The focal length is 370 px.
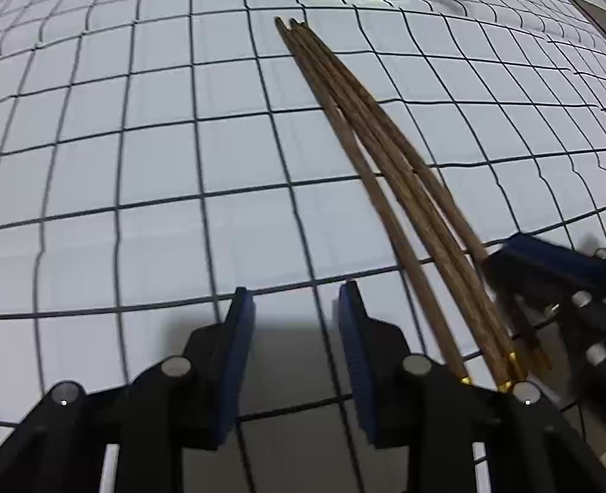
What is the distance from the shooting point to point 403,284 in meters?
0.155

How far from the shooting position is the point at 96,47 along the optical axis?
189mm

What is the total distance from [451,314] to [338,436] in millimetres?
71

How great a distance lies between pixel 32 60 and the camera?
0.179 metres

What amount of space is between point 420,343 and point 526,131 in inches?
6.56

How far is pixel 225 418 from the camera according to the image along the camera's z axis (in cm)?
7.6

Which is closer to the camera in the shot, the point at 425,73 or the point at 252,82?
the point at 252,82

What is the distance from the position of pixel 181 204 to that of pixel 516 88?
0.250m

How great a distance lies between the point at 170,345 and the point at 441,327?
0.111m

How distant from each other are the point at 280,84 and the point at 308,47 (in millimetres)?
39

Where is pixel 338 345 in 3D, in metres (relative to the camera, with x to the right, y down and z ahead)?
(0.014, 0.039, 0.142)

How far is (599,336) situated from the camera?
0.305 feet

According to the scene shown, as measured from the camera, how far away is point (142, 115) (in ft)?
0.569

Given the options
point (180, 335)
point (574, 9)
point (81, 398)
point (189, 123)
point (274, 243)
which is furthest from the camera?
point (574, 9)

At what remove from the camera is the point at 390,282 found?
15.5cm

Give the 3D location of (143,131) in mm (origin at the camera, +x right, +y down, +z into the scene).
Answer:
(-81, -57, 169)

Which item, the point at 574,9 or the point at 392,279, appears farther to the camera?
the point at 574,9

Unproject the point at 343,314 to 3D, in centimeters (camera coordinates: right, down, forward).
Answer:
(1.3, 2.2, 11.9)

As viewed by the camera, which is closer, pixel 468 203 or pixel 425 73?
pixel 468 203

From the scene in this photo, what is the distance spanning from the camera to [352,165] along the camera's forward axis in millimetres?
176

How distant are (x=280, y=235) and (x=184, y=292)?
0.154ft

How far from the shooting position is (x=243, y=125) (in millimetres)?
179

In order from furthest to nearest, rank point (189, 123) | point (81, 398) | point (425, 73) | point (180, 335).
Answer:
point (425, 73), point (189, 123), point (180, 335), point (81, 398)
